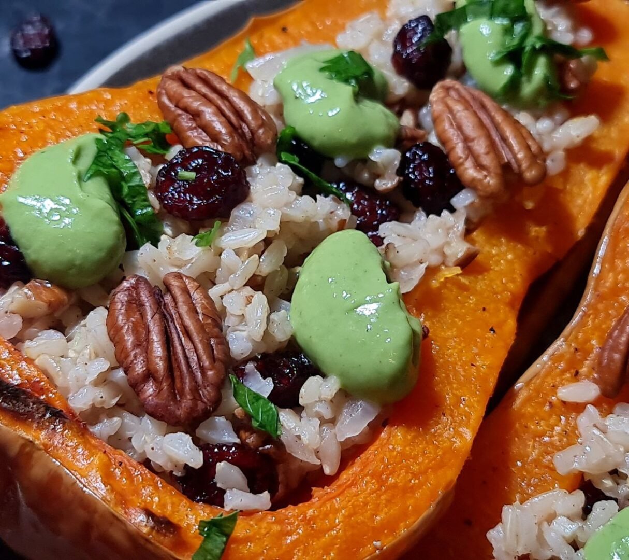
the pecan half at x=170, y=346 distance from viewpoint: 19.4 centimeters
camera range to the green avocado sauce dollop at x=355, y=319: 19.7 centimeters
camera range to the fresh herb garnish at x=130, y=172: 21.1 centimeters
